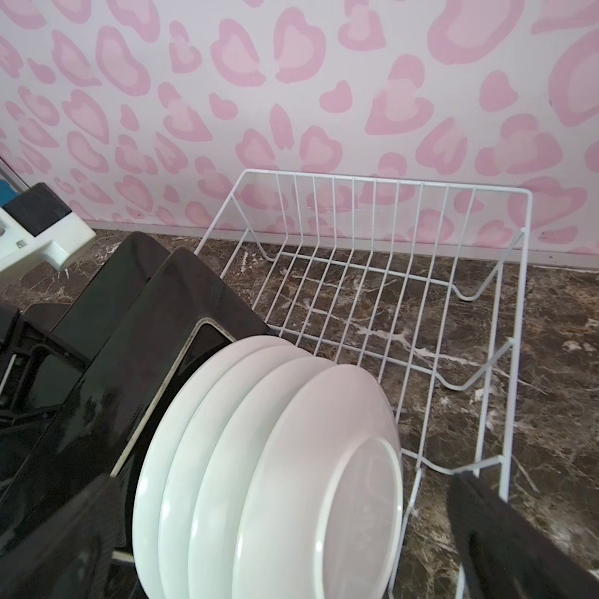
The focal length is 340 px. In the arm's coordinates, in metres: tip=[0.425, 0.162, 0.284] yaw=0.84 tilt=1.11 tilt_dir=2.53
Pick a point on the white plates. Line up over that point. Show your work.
White plates: pixel (273, 467)
Going straight down, the gripper lands at: (334, 529)
Offset right in the picture ≈ -0.028 m
Offset up in the picture ≈ 0.026 m
Picture right, in the arm's axes = (cos(yaw), sin(yaw)) = (cos(0.84), sin(0.84)) = (0.667, 0.745)
Picture up, in the arm's axes = (-sin(yaw), cos(yaw)) = (-0.745, 0.667)
Move = offset right × picture right + offset up × picture up = -0.028 × (0.667, 0.745) + 0.026 × (-0.745, 0.667) = (-0.038, -0.004) m
Goal = tip + move = (0.425, 0.162) + (-0.038, -0.004) = (0.387, 0.158) m
Distance to move = √((-0.038)² + (-0.004)²) = 0.038 m
Lined up already (within 0.02 m)? 0.038 ≥ 0.02, so no
